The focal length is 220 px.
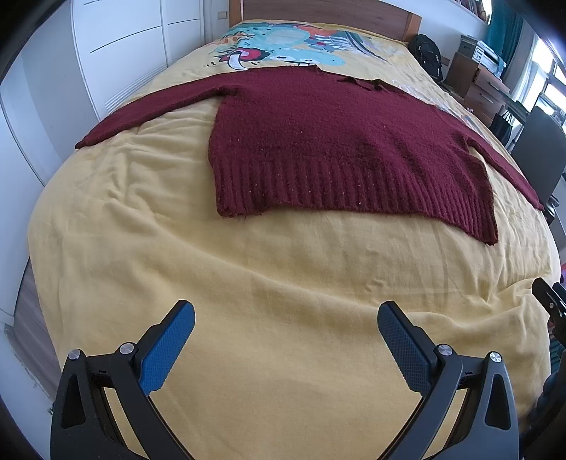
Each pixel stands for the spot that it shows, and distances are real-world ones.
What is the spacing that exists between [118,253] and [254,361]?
187 mm

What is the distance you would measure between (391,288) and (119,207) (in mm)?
338

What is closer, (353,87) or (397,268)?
(397,268)

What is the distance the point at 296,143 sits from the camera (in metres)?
0.269

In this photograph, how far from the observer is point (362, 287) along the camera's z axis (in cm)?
18.9

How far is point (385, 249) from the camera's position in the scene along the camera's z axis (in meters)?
0.209

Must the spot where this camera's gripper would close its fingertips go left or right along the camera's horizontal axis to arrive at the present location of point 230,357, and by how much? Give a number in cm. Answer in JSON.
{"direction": "left", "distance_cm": 4.4}

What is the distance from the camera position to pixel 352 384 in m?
0.143

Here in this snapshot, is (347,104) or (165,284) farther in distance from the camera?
(347,104)

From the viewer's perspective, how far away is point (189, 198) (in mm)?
236

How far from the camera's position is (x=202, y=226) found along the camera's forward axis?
21.9 cm

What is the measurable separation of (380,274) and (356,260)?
28mm

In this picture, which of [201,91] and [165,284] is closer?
[165,284]

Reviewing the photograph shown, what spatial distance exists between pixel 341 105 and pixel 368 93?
0.130m

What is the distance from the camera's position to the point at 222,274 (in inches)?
7.56

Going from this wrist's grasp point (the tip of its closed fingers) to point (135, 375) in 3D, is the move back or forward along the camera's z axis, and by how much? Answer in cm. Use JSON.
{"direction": "back", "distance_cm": 8.4}

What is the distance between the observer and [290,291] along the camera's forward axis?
7.23 inches

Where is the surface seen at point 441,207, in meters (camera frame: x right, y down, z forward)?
(0.204, -0.040, 0.229)

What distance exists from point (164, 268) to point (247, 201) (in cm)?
11.0

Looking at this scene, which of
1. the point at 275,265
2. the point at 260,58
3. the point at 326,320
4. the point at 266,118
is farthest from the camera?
the point at 260,58

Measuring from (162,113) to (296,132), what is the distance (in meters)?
0.297

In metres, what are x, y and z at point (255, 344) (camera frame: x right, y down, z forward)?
(-0.024, 0.087, 0.163)

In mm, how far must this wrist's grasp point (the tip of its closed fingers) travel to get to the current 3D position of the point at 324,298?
61

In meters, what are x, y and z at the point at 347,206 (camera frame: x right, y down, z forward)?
(0.068, -0.034, 0.229)

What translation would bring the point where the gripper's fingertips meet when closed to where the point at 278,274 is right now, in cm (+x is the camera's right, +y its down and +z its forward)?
(-0.6, -0.2, 6.7)

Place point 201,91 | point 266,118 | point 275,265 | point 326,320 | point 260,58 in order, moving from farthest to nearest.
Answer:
point 260,58
point 201,91
point 266,118
point 275,265
point 326,320

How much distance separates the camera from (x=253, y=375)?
0.487 ft
